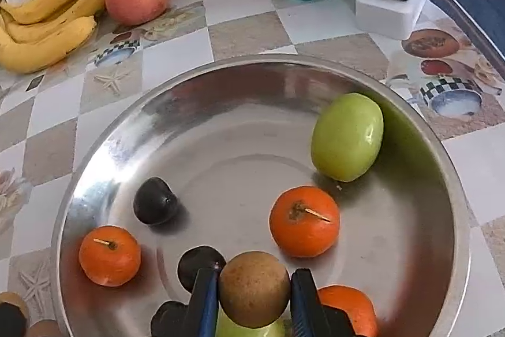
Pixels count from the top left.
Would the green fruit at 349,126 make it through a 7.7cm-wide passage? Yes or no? yes
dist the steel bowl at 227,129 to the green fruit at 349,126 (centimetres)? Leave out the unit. 9.2
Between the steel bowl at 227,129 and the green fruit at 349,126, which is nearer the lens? green fruit
